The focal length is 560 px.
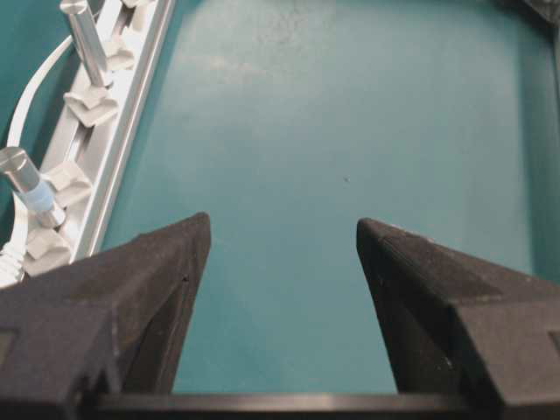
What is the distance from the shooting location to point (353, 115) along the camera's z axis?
317 mm

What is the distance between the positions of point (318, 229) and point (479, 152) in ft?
0.339

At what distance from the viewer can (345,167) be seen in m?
0.302

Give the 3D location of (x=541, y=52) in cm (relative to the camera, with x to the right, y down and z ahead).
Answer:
(16.8, -9.5, 34.3)

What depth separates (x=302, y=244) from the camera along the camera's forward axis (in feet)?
0.923

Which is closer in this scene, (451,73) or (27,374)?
(27,374)

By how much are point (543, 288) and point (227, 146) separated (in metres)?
0.221

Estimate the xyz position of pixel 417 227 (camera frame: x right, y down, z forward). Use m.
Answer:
(0.076, 0.011, 0.288)

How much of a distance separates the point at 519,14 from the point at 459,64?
2.46 inches

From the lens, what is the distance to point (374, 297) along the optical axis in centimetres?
14.9

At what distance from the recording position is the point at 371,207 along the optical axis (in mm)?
292

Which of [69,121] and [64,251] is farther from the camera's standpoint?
[69,121]

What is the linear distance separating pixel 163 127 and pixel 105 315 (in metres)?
0.231

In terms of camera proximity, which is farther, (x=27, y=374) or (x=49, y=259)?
(x=49, y=259)

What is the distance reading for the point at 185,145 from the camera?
304 millimetres

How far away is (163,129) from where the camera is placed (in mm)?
307

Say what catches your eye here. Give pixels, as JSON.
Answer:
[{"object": "blue band", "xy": [37, 199]}]

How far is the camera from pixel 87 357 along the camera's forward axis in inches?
3.26
